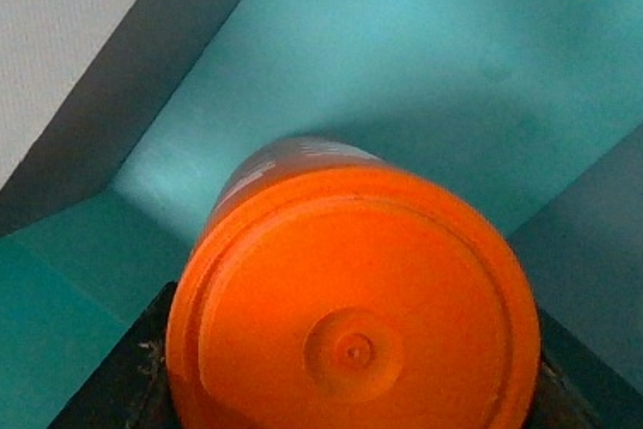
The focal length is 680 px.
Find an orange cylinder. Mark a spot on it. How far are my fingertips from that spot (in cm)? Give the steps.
Where the fingertips would meet: at (319, 303), depth: about 10.0 cm
Orange cylinder: at (354, 330), depth: about 7.9 cm
Ahead = object depth - fingertip depth = 7.9 - 10.0 = -2.1 cm
Right of the fingertips: about 0.2 cm
Down from the fingertips: about -0.1 cm
Distance = sqrt(ahead^2 + right^2 + down^2) = sqrt((-2.1)^2 + 0.2^2 + (-0.1)^2) = 2.1 cm
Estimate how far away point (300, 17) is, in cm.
16.6
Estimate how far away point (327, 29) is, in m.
0.167
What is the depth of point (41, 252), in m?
0.167
